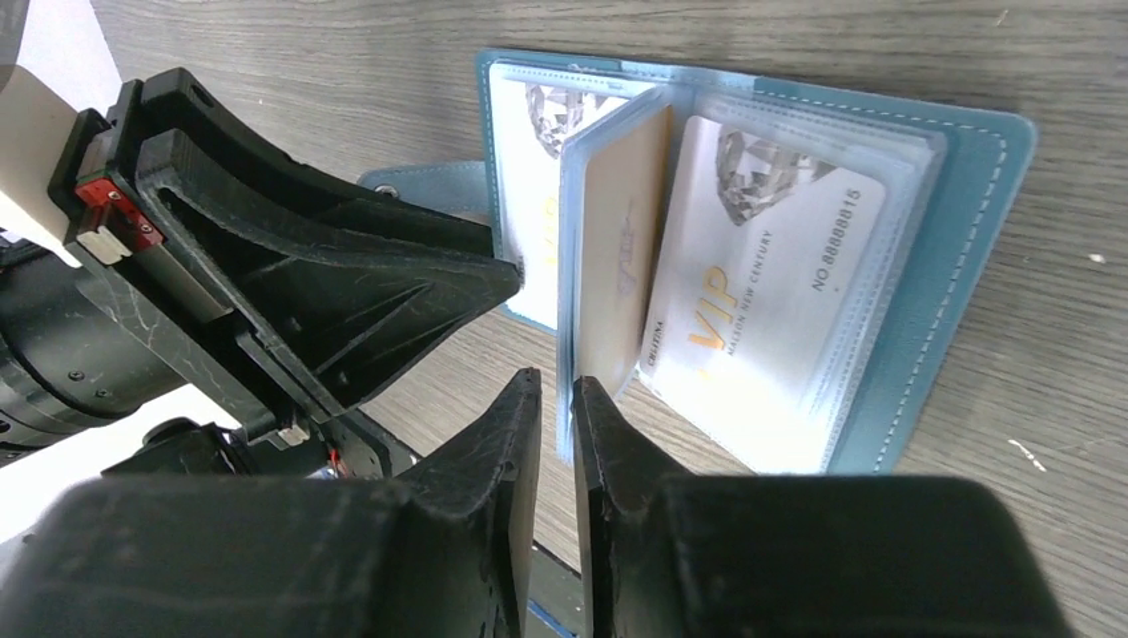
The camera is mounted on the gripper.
the card holder at 769,206 grip opening	9.5 cm
estimated depth of the card holder at 769,206	12.3 cm
